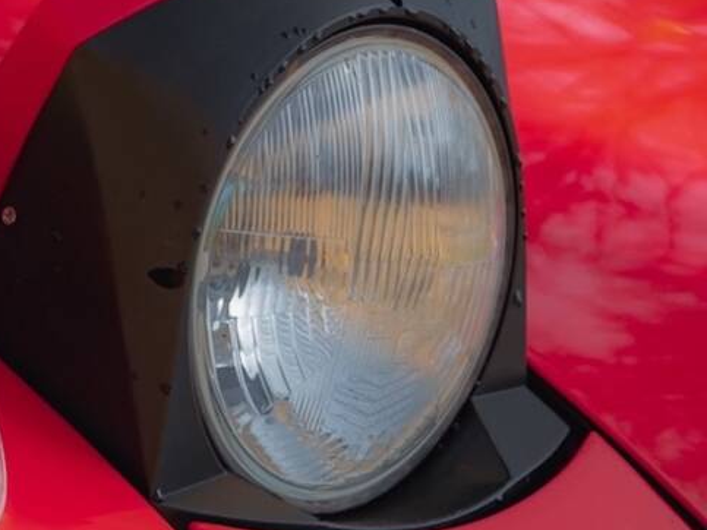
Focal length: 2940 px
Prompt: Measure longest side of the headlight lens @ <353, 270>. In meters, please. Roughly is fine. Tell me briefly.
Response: Probably 0.18 metres.

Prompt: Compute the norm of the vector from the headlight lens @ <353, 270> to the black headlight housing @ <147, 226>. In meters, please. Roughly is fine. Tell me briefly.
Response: I get 0.08 metres.

